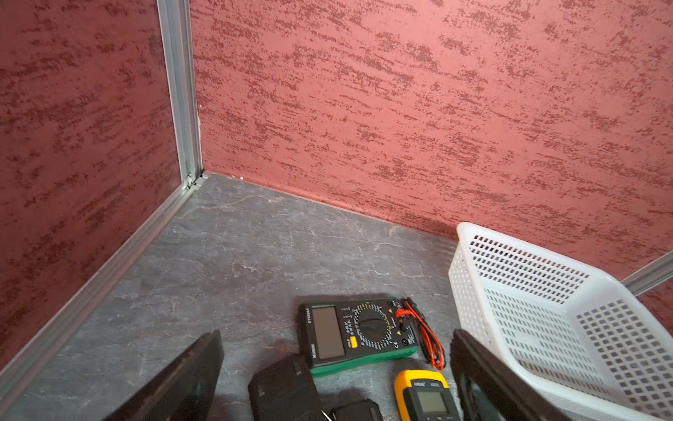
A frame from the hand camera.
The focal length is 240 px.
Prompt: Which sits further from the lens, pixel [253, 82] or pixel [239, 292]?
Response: Pixel [253, 82] is further away.

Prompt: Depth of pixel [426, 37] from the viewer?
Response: Pixel [426, 37] sits about 37.9 cm away.

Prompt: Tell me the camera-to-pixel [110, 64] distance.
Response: Close to 30.4 cm.

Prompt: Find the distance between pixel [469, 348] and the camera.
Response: It's roughly 8.2 cm from the lens.

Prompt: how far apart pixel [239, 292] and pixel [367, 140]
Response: Around 35.1 cm.

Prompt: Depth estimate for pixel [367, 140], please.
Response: I'd estimate 48.8 cm.

